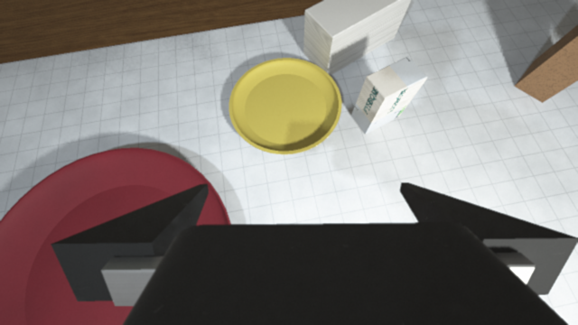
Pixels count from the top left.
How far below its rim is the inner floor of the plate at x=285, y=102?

1 centimeter

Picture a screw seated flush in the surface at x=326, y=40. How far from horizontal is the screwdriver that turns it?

0°

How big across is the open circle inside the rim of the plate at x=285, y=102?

13 centimeters

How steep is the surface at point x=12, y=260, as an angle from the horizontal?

23°

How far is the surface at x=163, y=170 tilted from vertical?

65°

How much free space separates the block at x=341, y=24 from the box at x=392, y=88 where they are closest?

6 centimeters

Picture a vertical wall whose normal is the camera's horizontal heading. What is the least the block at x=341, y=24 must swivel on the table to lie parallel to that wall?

34°

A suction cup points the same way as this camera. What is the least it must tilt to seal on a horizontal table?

21°

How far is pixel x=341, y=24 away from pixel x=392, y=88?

10 centimeters

